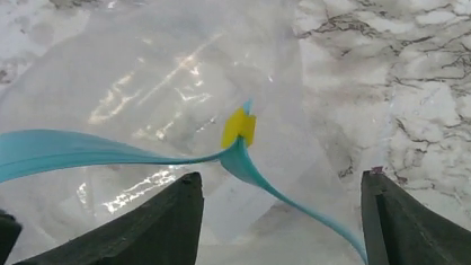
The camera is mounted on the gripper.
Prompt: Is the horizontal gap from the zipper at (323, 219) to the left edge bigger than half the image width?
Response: yes

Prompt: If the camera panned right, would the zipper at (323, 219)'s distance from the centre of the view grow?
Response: no

